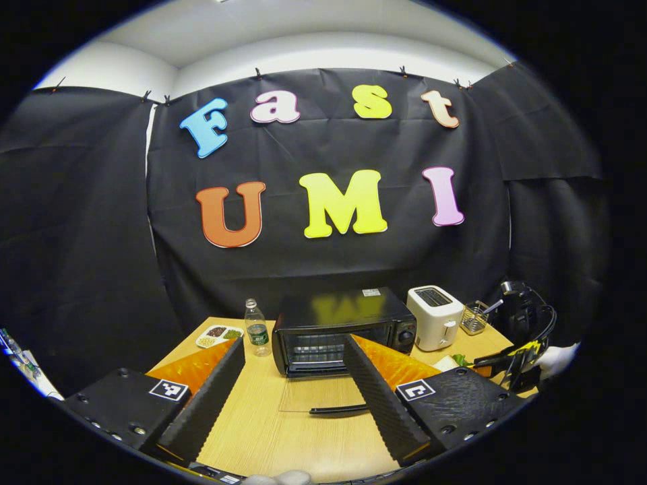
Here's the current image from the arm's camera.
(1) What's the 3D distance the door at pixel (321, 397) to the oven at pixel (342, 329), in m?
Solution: 0.197
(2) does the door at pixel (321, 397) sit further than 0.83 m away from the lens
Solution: no
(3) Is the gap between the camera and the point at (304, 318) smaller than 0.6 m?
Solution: yes
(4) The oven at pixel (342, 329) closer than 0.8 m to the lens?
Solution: yes
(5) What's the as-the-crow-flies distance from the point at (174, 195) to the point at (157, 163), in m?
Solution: 0.213
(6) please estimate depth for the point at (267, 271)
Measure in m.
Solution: 0.785
